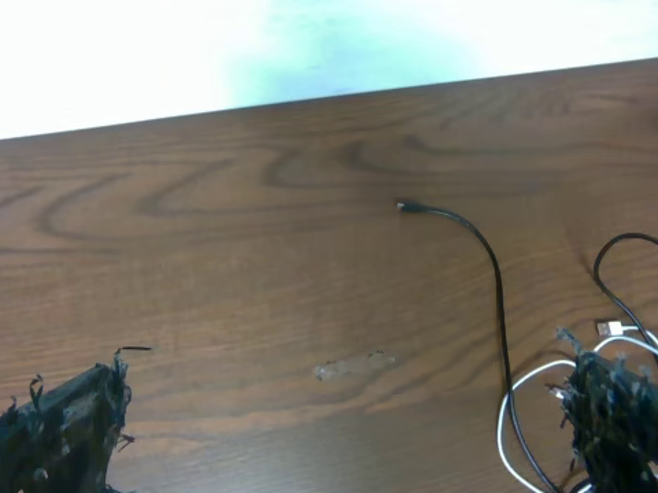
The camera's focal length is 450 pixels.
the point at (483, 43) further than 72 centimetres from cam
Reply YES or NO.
NO.
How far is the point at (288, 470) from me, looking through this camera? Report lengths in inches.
Estimated at 16 inches.
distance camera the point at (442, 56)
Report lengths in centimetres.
Close to 50 centimetres.
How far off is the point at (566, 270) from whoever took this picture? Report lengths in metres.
Somewhere near 0.48 metres.
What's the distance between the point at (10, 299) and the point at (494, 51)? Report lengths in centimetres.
About 58 centimetres apart.
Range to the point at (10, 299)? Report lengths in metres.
The camera is 0.44 metres from the point at (10, 299).
